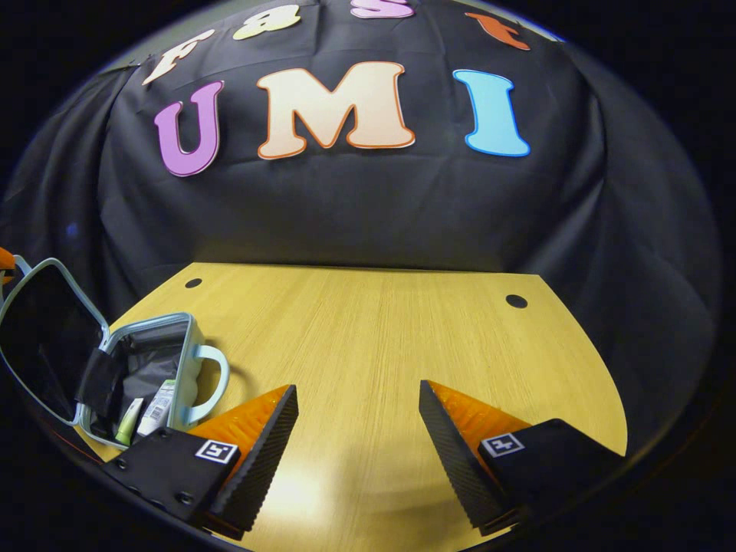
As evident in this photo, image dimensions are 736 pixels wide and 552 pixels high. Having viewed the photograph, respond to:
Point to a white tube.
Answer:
(156, 409)

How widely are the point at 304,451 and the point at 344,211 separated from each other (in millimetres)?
547

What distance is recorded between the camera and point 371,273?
638mm

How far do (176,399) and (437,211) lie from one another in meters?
0.649

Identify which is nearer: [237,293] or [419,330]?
[419,330]

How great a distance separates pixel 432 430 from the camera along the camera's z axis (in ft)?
0.352

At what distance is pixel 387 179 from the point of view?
52.9 cm

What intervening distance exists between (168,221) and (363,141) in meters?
0.643

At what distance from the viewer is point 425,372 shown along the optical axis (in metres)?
0.355

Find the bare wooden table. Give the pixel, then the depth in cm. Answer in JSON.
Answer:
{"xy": [386, 337], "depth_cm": 43.2}

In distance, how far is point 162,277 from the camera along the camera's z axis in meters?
0.680

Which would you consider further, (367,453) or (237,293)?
(237,293)

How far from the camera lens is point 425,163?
507 millimetres

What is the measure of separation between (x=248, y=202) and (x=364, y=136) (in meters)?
0.341

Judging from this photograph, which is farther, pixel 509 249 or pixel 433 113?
pixel 509 249

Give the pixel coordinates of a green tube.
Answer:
(128, 420)

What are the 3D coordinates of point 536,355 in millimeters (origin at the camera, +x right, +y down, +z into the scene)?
(316, 162, 356)

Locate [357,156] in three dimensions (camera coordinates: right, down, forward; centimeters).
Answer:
(-2.0, -31.0, 50.3)

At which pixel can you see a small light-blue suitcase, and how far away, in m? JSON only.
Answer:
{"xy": [168, 360], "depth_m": 0.312}

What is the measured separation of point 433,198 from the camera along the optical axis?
548mm

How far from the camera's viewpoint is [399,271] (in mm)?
652
